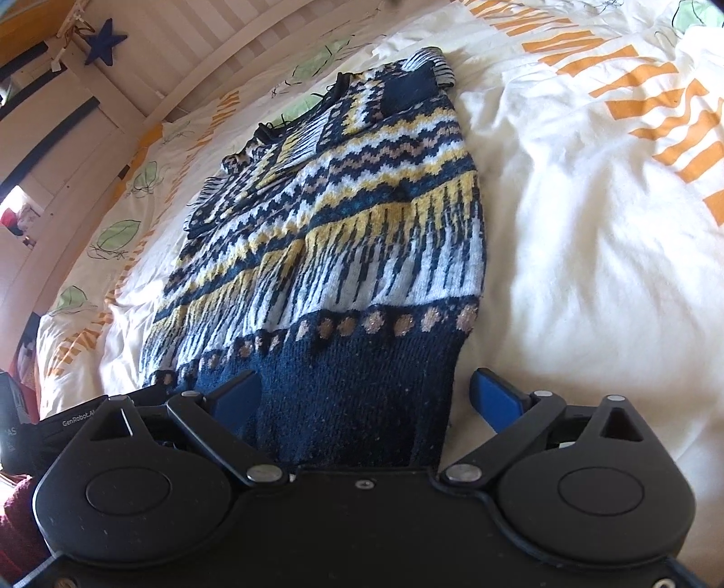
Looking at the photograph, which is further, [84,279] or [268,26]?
[268,26]

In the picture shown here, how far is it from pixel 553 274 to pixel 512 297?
22 mm

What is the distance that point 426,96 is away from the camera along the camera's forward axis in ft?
0.881

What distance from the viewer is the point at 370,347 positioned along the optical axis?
15.5 cm

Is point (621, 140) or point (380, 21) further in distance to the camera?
point (380, 21)

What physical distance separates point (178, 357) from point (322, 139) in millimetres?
258

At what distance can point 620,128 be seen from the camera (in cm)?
14.9

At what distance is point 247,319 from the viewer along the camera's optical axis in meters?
0.221

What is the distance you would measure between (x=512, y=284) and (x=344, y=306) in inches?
3.39

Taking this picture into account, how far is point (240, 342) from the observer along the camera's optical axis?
213 mm

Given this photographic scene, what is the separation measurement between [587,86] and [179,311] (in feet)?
1.372

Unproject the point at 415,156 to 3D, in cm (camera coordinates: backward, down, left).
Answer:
(-23.3, -10.3, -3.6)

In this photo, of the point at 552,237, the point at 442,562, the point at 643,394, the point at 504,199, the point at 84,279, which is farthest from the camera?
the point at 84,279

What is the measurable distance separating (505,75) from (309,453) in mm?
337

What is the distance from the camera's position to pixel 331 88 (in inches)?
17.65

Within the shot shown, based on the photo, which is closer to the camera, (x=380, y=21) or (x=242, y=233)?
(x=242, y=233)

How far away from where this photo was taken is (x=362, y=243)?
0.200m

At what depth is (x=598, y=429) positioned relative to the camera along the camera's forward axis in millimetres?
61

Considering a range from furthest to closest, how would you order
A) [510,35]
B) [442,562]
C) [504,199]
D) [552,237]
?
[510,35] > [504,199] > [552,237] > [442,562]

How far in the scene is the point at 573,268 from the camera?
0.128 meters

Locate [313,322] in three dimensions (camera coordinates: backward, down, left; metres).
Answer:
(-0.178, 0.014, 0.028)

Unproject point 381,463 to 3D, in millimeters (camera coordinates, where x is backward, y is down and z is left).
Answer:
(-124, 67, -6)

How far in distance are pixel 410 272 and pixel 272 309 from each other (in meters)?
0.094
